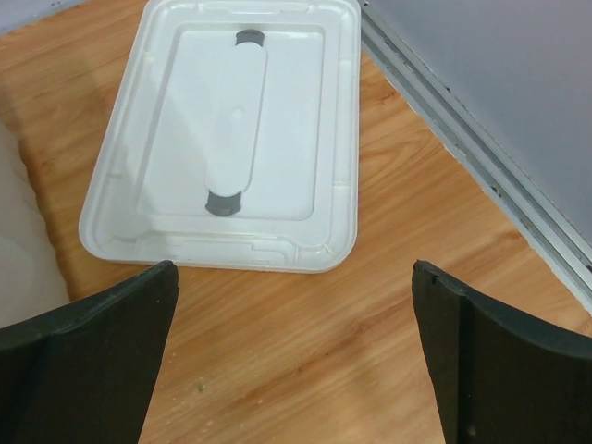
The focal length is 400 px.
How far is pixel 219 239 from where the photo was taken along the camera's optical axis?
31.8 cm

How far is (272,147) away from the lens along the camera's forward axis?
0.348 metres

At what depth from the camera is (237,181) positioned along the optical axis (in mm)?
337

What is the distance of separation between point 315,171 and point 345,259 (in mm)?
78

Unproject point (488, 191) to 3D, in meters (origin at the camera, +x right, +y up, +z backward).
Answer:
(0.161, 0.025, -0.325)

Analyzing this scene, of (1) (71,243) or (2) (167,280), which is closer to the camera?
(2) (167,280)

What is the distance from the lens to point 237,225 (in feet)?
1.049

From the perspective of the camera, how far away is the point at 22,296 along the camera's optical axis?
0.755 ft

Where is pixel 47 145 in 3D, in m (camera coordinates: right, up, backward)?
(-0.226, 0.070, -0.368)

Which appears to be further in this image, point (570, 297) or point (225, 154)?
point (225, 154)

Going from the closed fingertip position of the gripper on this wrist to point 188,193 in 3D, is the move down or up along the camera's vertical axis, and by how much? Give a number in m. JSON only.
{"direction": "up", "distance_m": 0.042}

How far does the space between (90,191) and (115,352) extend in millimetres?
267

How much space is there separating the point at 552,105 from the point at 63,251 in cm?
40.8

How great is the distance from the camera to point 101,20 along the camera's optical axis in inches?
16.83

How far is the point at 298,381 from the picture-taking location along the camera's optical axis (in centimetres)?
27.8

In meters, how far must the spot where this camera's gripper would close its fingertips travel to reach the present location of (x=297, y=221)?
0.168

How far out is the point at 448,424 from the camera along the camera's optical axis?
0.110m

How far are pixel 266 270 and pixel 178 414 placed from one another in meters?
0.116

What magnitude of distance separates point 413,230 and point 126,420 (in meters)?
0.252

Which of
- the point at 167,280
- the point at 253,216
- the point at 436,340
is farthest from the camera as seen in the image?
the point at 253,216

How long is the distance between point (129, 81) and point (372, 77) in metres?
0.228

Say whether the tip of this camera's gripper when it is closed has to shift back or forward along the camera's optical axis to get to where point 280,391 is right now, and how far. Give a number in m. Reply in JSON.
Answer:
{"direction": "forward", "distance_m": 0.127}

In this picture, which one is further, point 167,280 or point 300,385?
point 300,385

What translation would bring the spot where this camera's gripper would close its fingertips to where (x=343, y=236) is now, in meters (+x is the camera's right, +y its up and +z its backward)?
(0.038, 0.008, -0.158)

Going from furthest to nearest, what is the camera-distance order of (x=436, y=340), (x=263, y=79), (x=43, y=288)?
(x=263, y=79) > (x=43, y=288) > (x=436, y=340)

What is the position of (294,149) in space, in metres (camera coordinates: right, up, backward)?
(-0.001, 0.063, -0.346)

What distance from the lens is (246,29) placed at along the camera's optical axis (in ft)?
1.323
